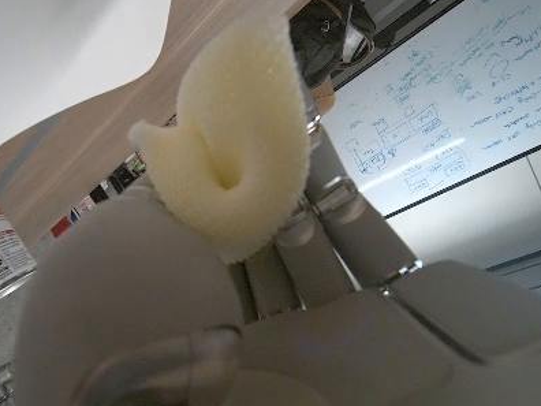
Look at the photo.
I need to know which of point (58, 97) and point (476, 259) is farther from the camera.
Point (476, 259)

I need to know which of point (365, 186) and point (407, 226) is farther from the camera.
Point (407, 226)

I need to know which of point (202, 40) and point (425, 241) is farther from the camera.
Point (425, 241)

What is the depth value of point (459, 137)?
Approx. 1.90 m

